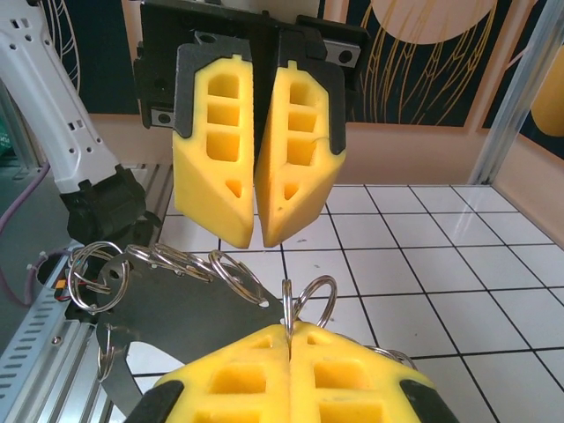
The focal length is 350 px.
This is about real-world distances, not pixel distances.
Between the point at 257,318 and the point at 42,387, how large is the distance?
36.7 centimetres

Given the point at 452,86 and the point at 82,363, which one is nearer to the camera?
the point at 82,363

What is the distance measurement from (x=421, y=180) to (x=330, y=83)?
787mm

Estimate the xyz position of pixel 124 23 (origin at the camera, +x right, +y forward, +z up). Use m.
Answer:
(-0.276, 0.605, 0.337)

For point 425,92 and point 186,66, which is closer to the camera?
point 186,66

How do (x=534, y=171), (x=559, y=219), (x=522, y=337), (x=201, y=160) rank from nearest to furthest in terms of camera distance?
(x=201, y=160), (x=522, y=337), (x=559, y=219), (x=534, y=171)

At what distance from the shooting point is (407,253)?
0.578 meters

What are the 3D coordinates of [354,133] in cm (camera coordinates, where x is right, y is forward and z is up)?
(16.0, 76.3, 17.9)

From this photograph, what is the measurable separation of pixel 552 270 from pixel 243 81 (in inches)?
25.69

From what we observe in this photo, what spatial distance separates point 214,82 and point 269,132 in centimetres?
2.5

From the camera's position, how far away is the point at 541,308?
19.54 inches

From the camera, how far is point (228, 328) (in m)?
0.128

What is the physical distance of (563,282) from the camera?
0.545m

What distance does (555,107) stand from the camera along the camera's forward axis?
67.3 cm

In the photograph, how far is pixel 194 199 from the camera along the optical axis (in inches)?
4.48

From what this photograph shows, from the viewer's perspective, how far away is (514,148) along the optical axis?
776 mm

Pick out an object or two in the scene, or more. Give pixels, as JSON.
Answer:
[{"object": "keyring", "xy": [217, 263]}]

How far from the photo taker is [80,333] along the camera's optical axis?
41.5 centimetres
